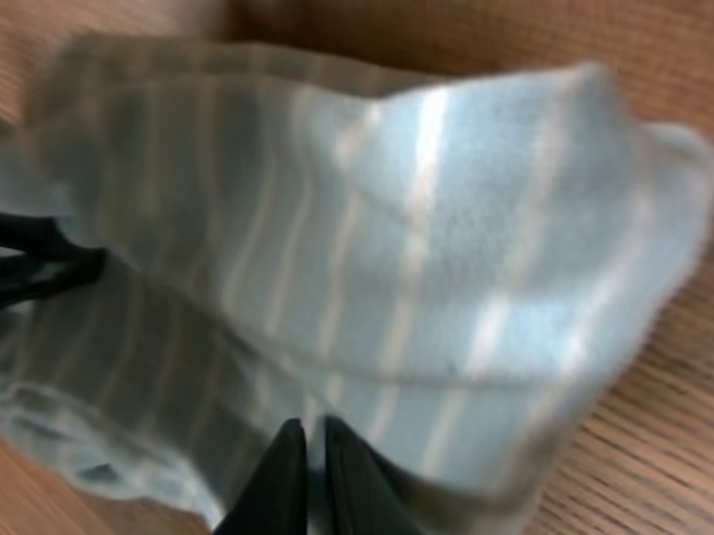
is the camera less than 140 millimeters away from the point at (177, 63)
yes

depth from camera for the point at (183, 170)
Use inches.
Its depth is about 4 inches.

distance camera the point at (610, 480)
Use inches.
Around 3 inches.

